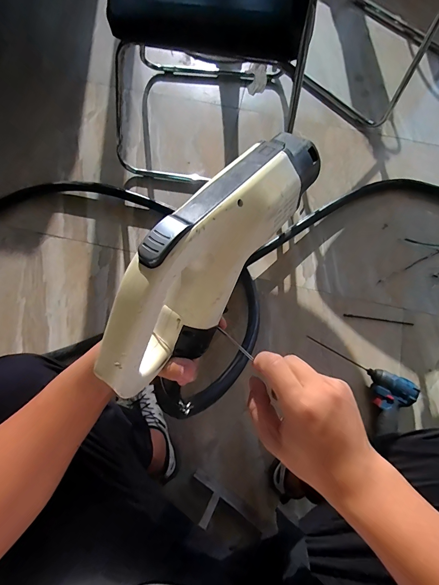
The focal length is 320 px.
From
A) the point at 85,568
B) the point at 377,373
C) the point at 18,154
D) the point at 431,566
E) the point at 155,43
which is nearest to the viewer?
the point at 431,566

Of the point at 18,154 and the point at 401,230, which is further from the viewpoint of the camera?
the point at 18,154

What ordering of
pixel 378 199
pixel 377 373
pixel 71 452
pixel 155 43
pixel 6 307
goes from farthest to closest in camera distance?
pixel 378 199 > pixel 6 307 > pixel 377 373 > pixel 155 43 > pixel 71 452

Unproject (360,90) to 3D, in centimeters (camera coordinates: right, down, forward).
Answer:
(51.6, -73.8, 117.4)

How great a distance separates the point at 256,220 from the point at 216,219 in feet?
0.13

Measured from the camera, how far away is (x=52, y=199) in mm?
1056

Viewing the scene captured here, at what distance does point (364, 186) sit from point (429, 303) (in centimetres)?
41.8

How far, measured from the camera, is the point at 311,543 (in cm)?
39.4

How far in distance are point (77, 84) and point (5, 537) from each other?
1.48 meters

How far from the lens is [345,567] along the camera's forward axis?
1.180 ft

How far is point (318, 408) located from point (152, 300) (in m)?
0.15

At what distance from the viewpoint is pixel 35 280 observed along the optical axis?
95.8 centimetres

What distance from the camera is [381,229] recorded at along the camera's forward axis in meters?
1.01

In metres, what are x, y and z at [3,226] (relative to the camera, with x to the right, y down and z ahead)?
(-0.690, -0.212, 1.025)

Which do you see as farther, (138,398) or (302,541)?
(138,398)

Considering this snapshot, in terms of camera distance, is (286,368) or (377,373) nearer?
(286,368)

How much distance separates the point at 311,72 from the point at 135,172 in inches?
29.29

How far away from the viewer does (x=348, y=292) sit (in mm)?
942

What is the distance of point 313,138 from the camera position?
1.11 metres

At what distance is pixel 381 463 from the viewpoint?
0.831ft

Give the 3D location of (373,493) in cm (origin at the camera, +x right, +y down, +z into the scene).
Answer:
(11.7, 15.3, 24.4)

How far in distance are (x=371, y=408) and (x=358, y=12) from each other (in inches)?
63.63

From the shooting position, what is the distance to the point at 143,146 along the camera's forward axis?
1120mm
